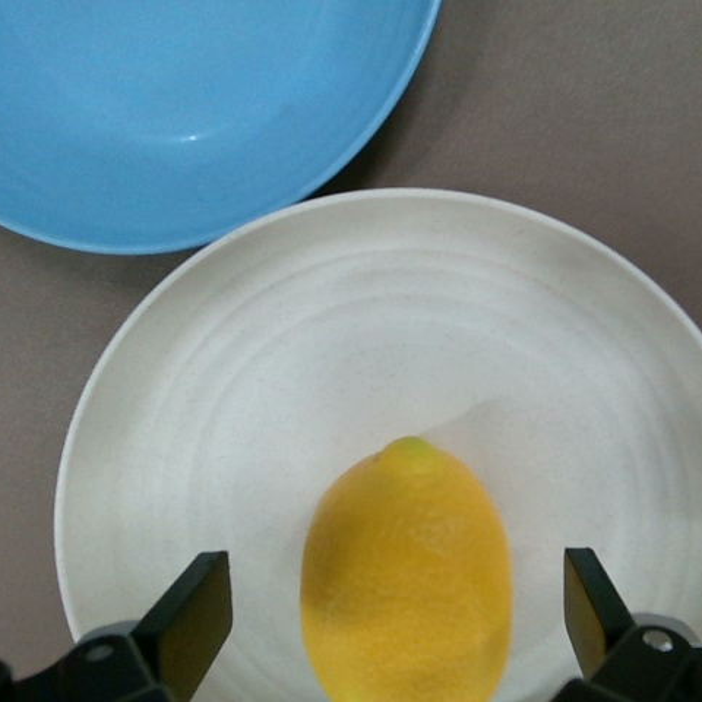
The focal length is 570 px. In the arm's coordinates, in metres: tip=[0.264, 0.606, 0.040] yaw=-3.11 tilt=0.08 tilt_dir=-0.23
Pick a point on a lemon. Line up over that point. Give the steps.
Lemon: at (405, 574)
Where the gripper would land: (397, 559)
Gap right in the image ≈ 0.003 m
Gap up in the image ≈ 0.000 m
Image right, in the arm's axes = (cos(yaw), sin(yaw)) = (cos(-3.11), sin(-3.11)) = (-1.000, -0.032)
Image up, in the arm's axes = (-sin(yaw), cos(yaw)) = (0.032, -1.000)
Move = gap right × image right + gap up × image up = 0.003 × (-1.000, -0.032) + 0.000 × (0.032, -1.000) = (-0.003, 0.000) m
New position = tip + move = (0.264, 0.606) + (-0.003, 0.000) = (0.261, 0.606) m
Length of the move = √((-0.003)² + 0.000²) = 0.003 m
Already lined up (within 0.02 m)? 0.003 < 0.02, so yes
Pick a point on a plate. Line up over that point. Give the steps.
Plate: at (651, 379)
Where the gripper would land: (397, 559)
Gap right in the image ≈ 0.076 m
Gap up in the image ≈ 0.050 m
Image right, in the arm's axes = (cos(yaw), sin(yaw)) = (cos(-3.11), sin(-3.11)) = (-1.000, -0.032)
Image up, in the arm's axes = (-sin(yaw), cos(yaw)) = (0.032, -1.000)
Move = gap right × image right + gap up × image up = 0.076 × (-1.000, -0.032) + 0.050 × (0.032, -1.000) = (-0.074, -0.052) m
New position = tip + move = (0.264, 0.606) + (-0.074, -0.052) = (0.190, 0.554) m
Length of the move = √((-0.074)² + (-0.052)²) = 0.090 m
Already lined up (within 0.02 m)? 0.090 ≥ 0.02, so no
